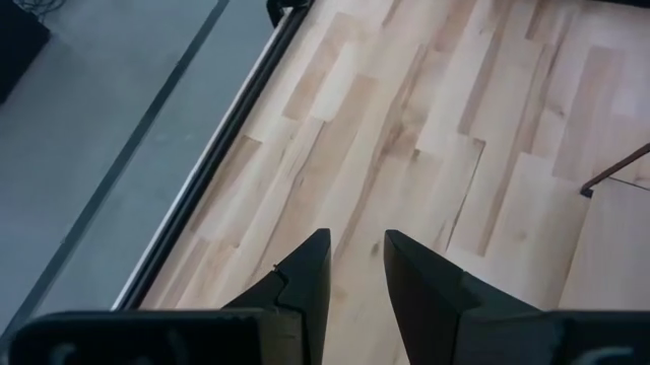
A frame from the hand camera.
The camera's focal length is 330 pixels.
From the camera, how far is the spot at <550, 28> (cm)? Reply in plain English.
Estimated at 49.5 cm.
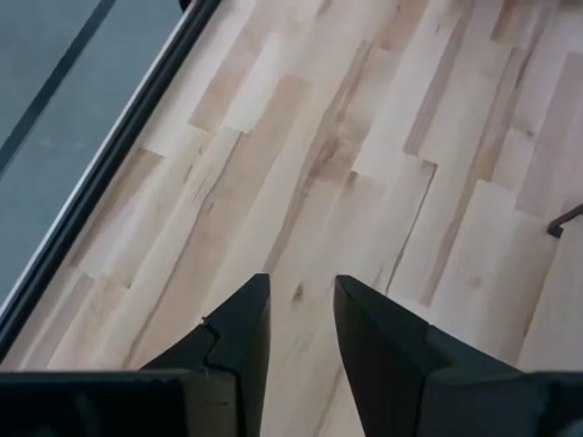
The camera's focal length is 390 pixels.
From the camera, how far is the spot at <432, 18> (cm)? Reply in plain English.
Estimated at 52.1 cm.
